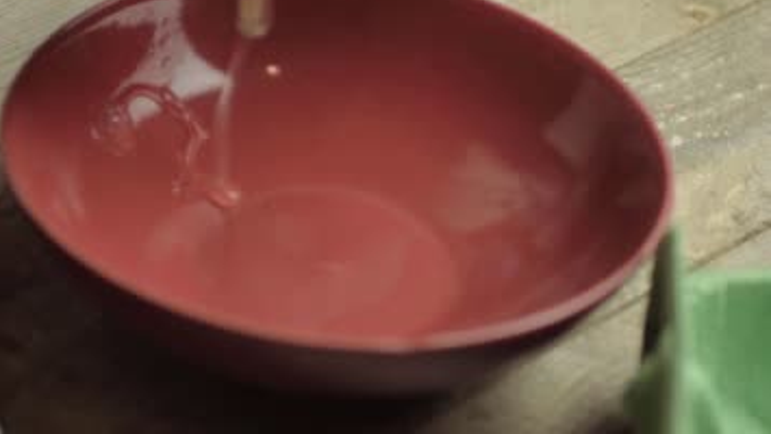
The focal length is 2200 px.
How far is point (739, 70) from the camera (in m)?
0.823
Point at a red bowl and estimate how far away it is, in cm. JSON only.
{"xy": [339, 181], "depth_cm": 77.0}
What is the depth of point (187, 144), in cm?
76.8
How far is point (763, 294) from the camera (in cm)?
65.7
